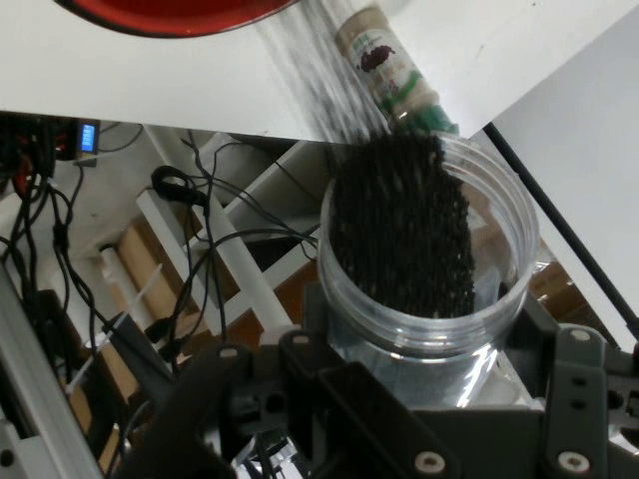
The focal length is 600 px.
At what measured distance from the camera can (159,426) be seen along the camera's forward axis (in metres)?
0.11

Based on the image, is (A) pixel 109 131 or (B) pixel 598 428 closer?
(B) pixel 598 428

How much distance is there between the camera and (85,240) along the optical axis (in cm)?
170.2

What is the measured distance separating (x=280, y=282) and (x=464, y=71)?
2.949 feet

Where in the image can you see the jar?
[429, 299]

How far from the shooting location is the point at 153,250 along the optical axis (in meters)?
1.73

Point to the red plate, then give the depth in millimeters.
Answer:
(169, 15), 216 millimeters

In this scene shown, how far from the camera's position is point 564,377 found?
12.2cm

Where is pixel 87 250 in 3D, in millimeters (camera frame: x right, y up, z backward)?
(-679, -35, -1772)

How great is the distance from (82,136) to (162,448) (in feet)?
2.35

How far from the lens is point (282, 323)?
830 mm

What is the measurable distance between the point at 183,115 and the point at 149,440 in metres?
0.31

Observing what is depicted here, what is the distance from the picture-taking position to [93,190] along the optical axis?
1.48 metres

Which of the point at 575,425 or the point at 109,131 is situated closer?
the point at 575,425

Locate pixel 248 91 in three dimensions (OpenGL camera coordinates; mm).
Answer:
(-48, 99, -405)

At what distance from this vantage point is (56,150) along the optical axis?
0.74 meters

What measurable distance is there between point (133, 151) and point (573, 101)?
950 mm

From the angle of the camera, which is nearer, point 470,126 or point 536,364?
point 536,364

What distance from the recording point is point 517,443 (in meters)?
0.11
